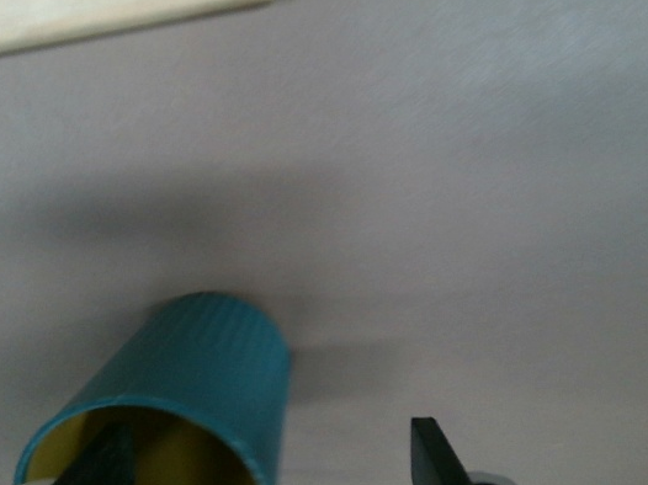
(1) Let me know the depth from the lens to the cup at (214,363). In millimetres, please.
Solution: 160 mm
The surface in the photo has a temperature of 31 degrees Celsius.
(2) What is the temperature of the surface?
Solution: The surface's temperature is 31 degrees Celsius.
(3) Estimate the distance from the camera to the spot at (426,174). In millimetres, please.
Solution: 208 mm
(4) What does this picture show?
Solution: A robot's wrist or hand-held gripper camera looks at a plain greyish surface with a blue cup that is yellowish inside, a pale strip at the top left corner and dark gripper parts at the bottom edge.
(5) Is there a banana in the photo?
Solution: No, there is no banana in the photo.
